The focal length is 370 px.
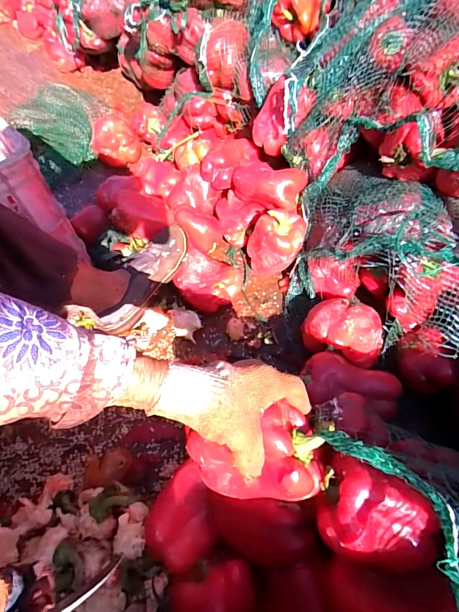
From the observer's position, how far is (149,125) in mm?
933

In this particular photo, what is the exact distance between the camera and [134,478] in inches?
20.31

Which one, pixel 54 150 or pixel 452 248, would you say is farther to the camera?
pixel 54 150

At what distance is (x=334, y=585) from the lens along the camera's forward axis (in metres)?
0.337

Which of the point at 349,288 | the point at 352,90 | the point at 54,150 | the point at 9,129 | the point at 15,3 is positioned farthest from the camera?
the point at 15,3

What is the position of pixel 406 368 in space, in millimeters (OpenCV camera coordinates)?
(264, 94, 551)

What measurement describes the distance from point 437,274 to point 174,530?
451mm

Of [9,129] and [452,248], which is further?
[9,129]

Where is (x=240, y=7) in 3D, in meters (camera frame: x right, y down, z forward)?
(0.022, -0.590, 0.731)

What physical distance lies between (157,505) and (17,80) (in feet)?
4.677

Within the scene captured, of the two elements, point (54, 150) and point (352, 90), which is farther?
point (54, 150)

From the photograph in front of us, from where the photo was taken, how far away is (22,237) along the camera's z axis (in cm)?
43.9

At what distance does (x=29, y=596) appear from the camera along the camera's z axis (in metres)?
0.216

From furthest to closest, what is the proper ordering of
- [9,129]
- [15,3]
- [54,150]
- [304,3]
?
[15,3] > [54,150] > [304,3] > [9,129]

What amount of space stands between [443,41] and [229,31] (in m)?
0.385

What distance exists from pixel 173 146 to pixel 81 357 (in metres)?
0.724

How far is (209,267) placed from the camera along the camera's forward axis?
686 millimetres

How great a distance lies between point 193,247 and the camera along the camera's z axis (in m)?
0.697

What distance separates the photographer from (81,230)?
2.427 ft

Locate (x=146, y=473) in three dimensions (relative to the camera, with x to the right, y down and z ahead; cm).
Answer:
(-11.7, 23.7, 52.2)

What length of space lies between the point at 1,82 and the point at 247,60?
1.010m

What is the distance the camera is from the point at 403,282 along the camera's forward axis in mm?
505

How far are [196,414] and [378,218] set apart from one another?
376 mm
